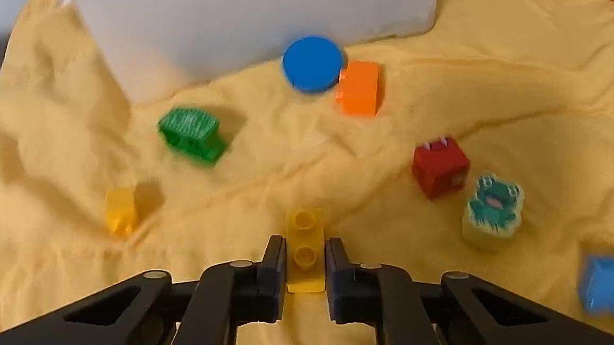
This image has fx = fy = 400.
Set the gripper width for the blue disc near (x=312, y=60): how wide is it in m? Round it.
0.04 meters

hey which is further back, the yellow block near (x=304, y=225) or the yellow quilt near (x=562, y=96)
The yellow quilt

